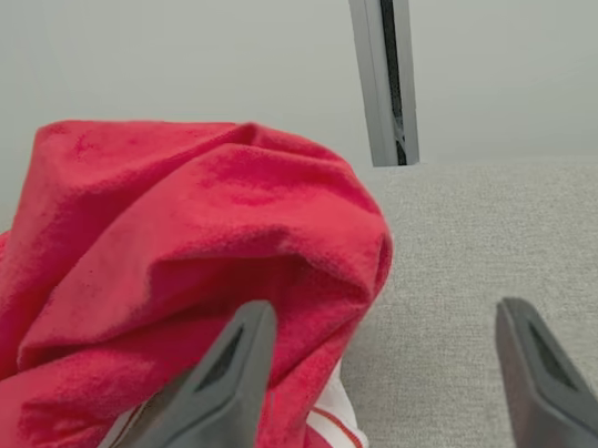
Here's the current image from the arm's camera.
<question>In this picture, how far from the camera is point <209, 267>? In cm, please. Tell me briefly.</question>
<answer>Around 17.5 centimeters.</answer>
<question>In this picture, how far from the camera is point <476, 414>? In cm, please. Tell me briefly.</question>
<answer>Around 20.4 centimeters.</answer>
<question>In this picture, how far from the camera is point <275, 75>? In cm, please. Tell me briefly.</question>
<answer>Around 67.5 centimeters.</answer>
